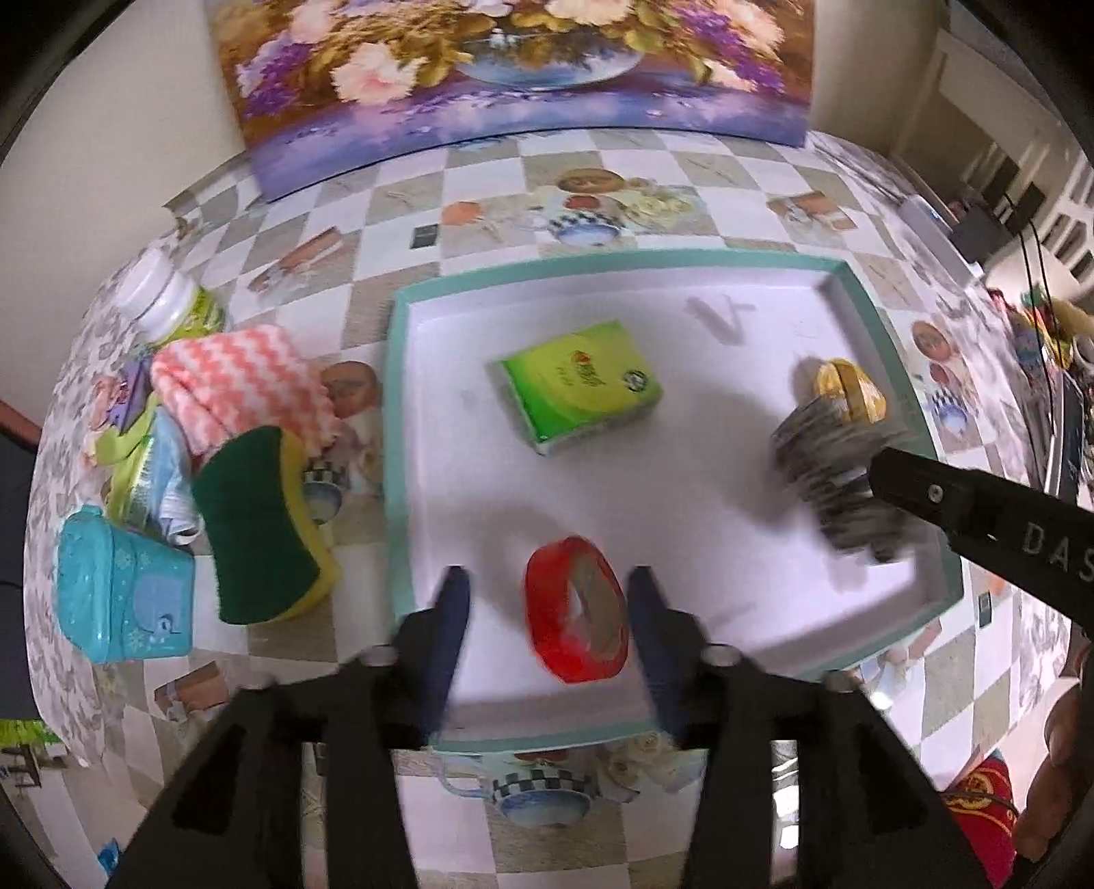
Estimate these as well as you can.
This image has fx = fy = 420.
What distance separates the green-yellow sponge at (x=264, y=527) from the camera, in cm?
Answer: 17.5 cm.
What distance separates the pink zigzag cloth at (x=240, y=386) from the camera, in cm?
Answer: 18.6 cm.
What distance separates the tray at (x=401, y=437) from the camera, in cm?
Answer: 19.2 cm.
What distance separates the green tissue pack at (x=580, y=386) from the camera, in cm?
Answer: 18.9 cm.
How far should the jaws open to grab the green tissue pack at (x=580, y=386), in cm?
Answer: 6.4 cm.
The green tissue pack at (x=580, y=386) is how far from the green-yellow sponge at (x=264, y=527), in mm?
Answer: 171 mm.
